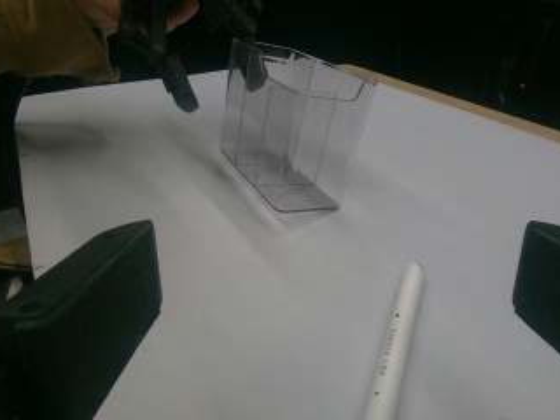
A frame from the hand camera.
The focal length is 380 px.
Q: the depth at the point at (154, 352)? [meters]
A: approx. 0.194 meters
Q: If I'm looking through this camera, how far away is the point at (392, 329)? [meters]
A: approx. 0.191 meters
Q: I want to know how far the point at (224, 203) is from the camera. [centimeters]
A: approx. 31.3 centimeters
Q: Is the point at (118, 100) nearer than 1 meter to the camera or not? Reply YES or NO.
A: YES
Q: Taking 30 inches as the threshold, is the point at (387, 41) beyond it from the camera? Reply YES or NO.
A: YES
